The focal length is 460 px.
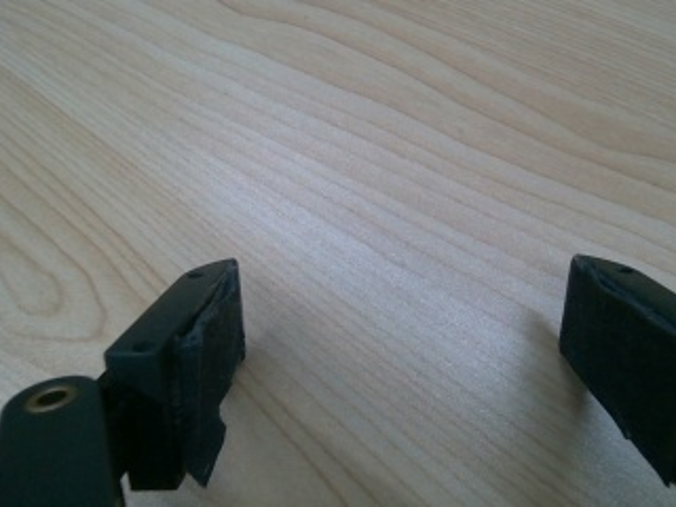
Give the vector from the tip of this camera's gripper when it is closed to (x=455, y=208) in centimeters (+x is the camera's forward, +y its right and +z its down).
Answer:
(0.9, 1.6, -1.9)

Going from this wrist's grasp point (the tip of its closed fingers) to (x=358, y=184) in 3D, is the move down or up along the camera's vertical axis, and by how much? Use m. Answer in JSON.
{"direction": "up", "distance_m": 0.025}

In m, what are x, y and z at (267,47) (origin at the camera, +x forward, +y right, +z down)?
(0.158, -0.024, -0.071)

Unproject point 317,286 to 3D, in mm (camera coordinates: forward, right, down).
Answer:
(112, -5, 8)

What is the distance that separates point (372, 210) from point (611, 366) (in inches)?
2.67

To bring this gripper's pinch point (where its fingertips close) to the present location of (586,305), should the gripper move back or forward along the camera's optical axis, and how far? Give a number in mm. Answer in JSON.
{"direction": "back", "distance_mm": 33}

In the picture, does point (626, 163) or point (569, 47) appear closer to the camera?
point (626, 163)

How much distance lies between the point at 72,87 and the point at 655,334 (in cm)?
17.2

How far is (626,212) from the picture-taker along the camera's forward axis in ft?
0.384

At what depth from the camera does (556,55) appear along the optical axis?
14.9 centimetres

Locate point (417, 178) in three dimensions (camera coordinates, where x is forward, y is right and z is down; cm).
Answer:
(12.6, 2.2, -2.1)

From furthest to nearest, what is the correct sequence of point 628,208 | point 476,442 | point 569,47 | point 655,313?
point 569,47
point 628,208
point 476,442
point 655,313

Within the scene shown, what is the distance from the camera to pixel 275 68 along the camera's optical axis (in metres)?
0.153

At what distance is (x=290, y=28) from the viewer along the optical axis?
0.163 m

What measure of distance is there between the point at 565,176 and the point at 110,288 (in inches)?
4.82

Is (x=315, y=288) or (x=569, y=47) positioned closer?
(x=315, y=288)

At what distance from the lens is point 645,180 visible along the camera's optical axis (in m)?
0.122

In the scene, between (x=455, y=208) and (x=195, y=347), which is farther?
(x=455, y=208)

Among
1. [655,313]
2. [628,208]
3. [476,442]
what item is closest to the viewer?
[655,313]

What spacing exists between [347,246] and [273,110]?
54 mm

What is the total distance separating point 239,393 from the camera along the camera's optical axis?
101 millimetres

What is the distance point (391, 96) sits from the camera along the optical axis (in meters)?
0.143

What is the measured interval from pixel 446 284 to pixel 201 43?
12.1 centimetres

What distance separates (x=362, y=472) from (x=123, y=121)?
122mm

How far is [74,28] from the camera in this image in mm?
169

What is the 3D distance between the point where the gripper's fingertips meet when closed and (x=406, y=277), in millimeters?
2

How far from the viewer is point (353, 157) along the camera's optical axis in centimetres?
13.2
